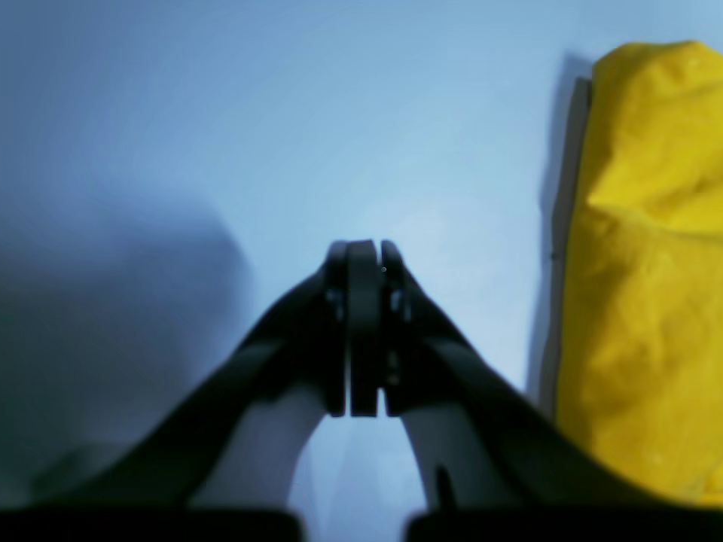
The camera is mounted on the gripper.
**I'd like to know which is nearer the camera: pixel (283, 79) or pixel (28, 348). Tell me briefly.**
Pixel (28, 348).

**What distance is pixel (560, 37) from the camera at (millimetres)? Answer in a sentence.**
That's 216mm.

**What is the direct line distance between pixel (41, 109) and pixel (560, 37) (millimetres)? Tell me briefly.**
About 255mm apart.

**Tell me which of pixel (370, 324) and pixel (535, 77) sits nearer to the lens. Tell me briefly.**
Pixel (370, 324), by the look of it.

